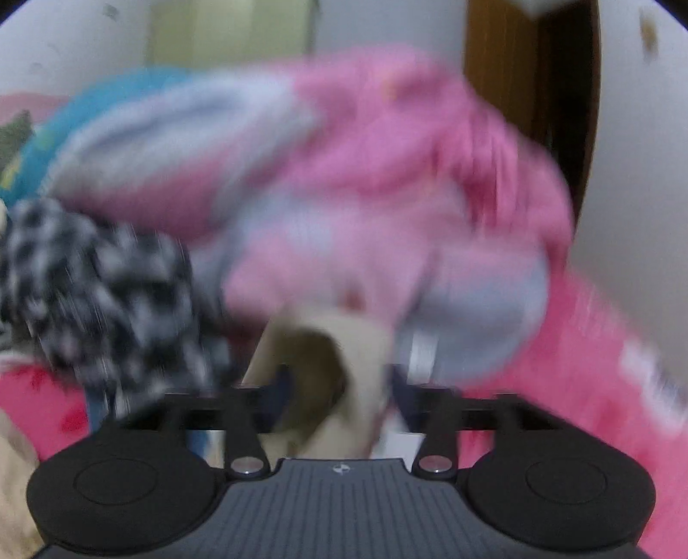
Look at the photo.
Of the two, the surface at (x=77, y=182) and the surface at (x=270, y=39), the farther is the surface at (x=270, y=39).
Of the two, the surface at (x=388, y=285) and the surface at (x=514, y=119), the farther is the surface at (x=514, y=119).
Of the two, the surface at (x=386, y=90) and the surface at (x=453, y=40), the farther is the surface at (x=453, y=40).
